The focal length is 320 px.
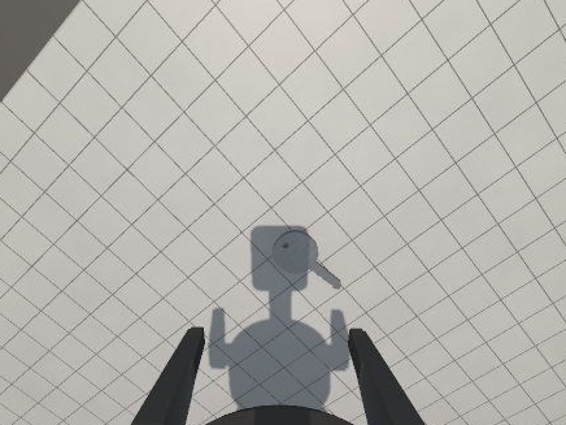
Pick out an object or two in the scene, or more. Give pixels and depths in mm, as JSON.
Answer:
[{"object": "key", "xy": [300, 256], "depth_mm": 199}]

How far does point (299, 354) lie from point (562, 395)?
196mm

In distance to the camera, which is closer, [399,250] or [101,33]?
[101,33]

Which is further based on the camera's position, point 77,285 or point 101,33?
point 77,285

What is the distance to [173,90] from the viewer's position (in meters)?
0.174

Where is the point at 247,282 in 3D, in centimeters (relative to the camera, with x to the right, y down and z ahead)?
(-2.3, 4.6, 20.9)

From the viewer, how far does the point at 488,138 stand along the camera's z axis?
0.597 ft

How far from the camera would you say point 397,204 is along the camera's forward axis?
0.193m

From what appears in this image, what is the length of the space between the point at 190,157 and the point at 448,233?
6.33 inches

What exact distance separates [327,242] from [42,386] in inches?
9.52

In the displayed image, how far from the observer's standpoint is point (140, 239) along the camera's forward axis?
200 mm

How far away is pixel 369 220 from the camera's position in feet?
0.643

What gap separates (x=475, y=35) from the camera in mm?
167

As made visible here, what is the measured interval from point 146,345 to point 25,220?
113 millimetres

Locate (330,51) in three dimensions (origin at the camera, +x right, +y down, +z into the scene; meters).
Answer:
(0.024, -0.082, 0.169)

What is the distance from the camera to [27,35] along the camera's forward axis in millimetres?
805

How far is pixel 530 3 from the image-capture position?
163 millimetres
